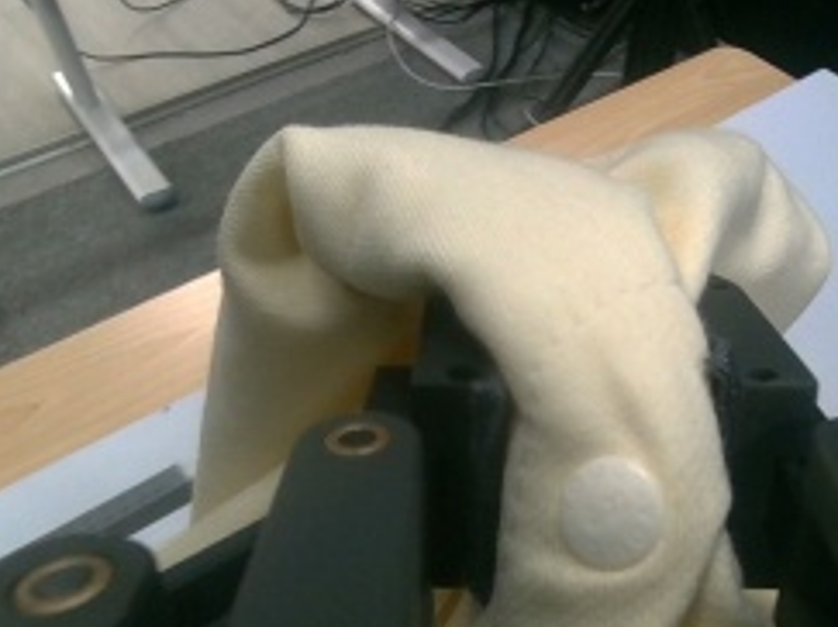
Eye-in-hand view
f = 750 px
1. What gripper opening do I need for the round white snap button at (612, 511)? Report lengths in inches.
0.4 in
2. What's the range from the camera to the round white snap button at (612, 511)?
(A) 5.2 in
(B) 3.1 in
(B) 3.1 in
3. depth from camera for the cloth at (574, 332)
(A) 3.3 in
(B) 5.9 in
(A) 3.3 in
